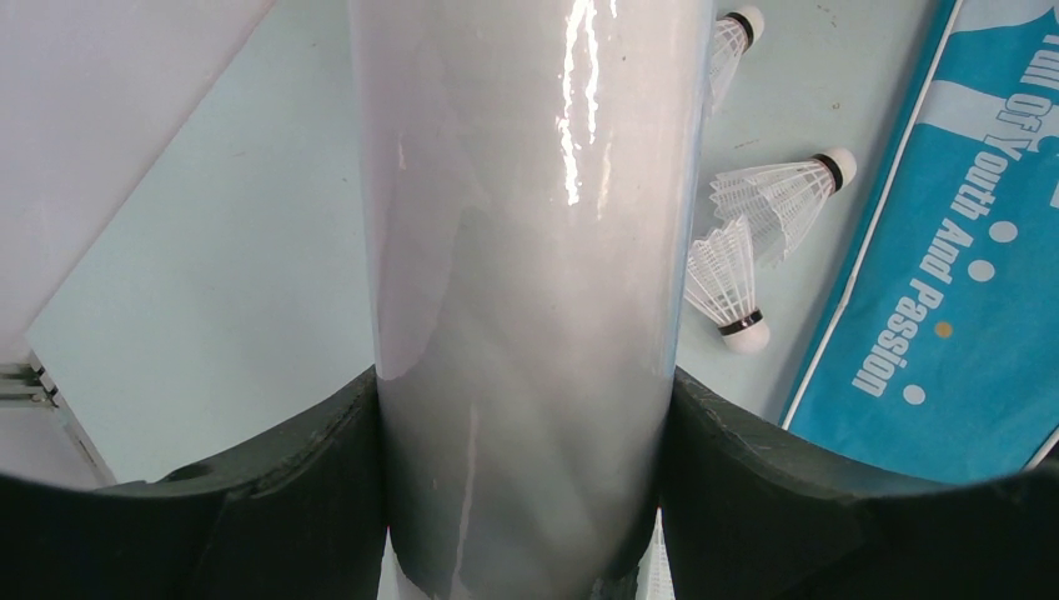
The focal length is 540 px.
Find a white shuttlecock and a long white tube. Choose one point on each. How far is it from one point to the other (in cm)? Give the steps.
White shuttlecock: at (718, 290), depth: about 31.2 cm
Long white tube: at (531, 96), depth: about 7.6 cm
Offset in the image plane: about 11.1 cm
Depth offset = 31.2 - 7.6 = 23.6 cm
Straight-line distance = sqrt(offset in the image plane^2 + depth offset^2) = sqrt(11.1^2 + 23.6^2) = 26.1 cm
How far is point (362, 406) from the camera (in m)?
0.106
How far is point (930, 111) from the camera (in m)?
0.306
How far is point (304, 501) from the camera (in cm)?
7.7
